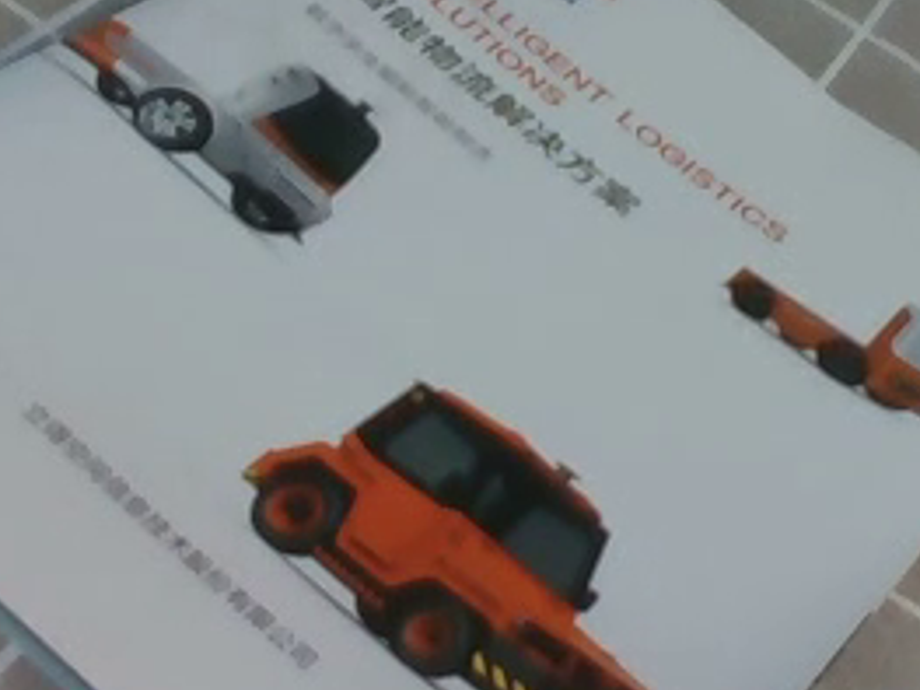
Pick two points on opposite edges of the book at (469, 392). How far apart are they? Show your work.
Actual size: about 20.4 cm
Edge pixels: (36, 54), (822, 668)
Size in the image = sqrt((822 - 36)^2 + (668 - 54)^2) = 997 px
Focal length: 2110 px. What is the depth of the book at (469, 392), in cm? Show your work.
Depth = focal length * actual size / size in the image = 2110 * 20.4 / 997 = 43.2 cm
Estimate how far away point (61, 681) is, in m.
0.35
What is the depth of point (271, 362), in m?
0.41
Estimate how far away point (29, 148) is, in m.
0.42
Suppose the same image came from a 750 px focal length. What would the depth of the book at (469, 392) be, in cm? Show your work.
Depth = focal length * actual size / size in the image = 750 * 20.4 / 997 = 15.3 cm
